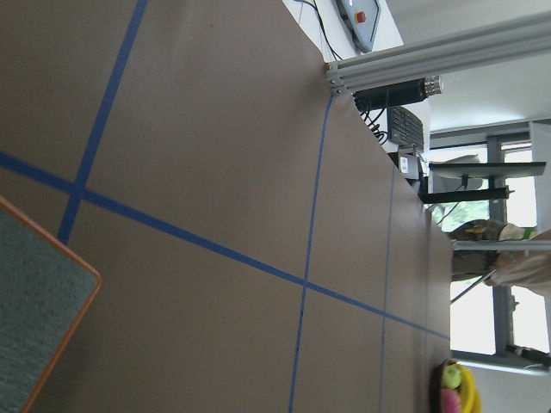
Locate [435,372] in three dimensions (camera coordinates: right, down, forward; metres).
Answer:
(0.524, 0.541, 1.309)

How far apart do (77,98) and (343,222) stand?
21.43 inches

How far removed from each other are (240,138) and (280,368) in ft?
1.09

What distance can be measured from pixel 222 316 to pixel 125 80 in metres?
0.28

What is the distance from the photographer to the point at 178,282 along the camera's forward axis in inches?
16.85

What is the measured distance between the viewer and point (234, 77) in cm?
52.0

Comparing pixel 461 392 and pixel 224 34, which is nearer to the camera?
pixel 224 34

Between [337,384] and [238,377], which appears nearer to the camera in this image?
[238,377]

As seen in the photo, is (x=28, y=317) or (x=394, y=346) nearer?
(x=28, y=317)

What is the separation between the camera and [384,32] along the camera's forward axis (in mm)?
1333

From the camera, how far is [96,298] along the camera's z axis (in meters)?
0.35

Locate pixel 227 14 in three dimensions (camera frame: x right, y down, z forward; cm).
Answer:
(-6.1, -24.9, 51.2)

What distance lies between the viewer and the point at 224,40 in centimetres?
50.6

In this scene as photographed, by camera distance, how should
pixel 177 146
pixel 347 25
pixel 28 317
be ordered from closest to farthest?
1. pixel 28 317
2. pixel 177 146
3. pixel 347 25

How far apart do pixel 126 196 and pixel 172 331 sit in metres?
0.15

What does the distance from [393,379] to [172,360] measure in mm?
727

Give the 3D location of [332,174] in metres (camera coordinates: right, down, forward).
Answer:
(0.108, -0.064, 0.752)

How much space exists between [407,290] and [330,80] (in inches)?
25.25

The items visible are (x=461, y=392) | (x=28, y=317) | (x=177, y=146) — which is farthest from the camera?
(x=461, y=392)

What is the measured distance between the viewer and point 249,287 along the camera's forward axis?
52.8 centimetres

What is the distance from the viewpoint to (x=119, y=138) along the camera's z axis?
1.231ft

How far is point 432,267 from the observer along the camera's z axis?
1.34 meters

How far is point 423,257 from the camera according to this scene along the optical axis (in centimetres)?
124.4
